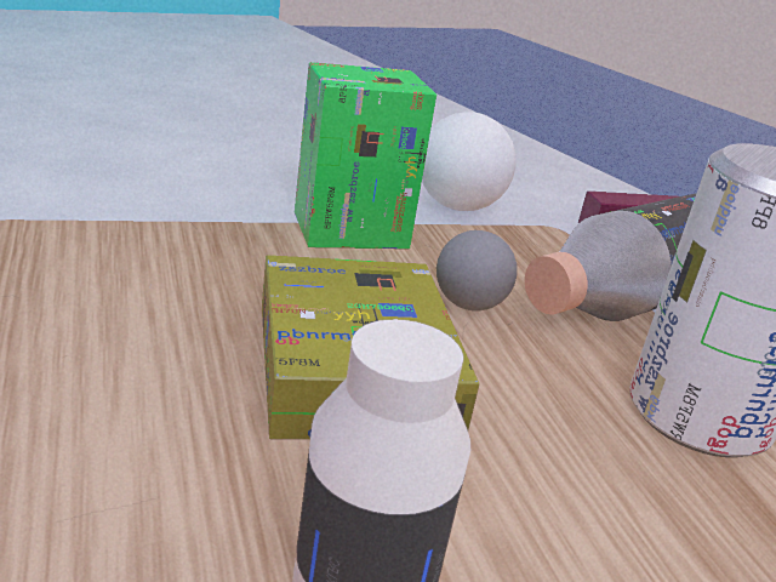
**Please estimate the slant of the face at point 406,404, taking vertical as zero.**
~0 deg

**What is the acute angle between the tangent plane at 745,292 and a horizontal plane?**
~90 deg

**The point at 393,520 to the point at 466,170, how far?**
~33.5 cm

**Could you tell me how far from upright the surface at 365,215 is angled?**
~0 deg

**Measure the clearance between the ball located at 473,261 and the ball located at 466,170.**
~8.7 cm

